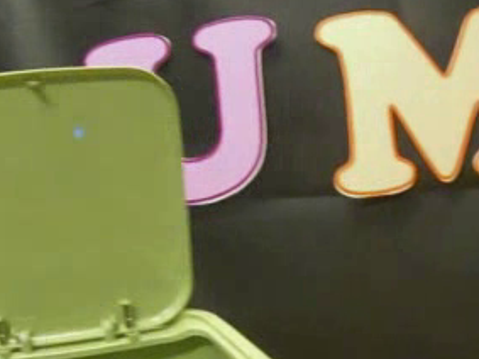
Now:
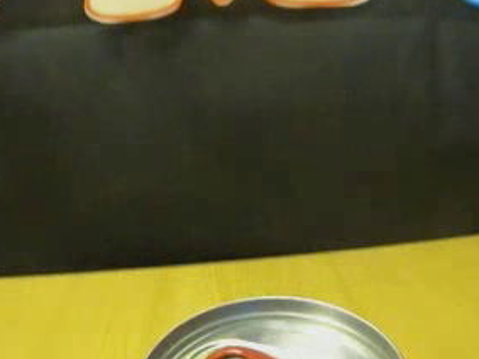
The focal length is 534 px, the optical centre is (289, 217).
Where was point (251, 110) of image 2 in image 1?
[472, 267]
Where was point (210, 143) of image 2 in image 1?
[439, 294]
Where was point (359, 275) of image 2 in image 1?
out of view
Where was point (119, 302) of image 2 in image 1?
out of view
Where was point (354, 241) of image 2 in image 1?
out of view
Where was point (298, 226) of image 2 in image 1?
out of view
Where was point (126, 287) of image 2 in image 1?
out of view
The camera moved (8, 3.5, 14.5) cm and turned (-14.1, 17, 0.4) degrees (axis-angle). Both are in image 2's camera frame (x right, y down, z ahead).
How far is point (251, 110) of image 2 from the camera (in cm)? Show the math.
In image 1: (472, 267)
Lens distortion: too large to triangulate
Depth by eye ≈ 61.0 cm
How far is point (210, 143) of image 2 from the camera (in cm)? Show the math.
In image 1: (439, 294)
Lens distortion: too large to triangulate
Depth by eye ≈ 61.5 cm
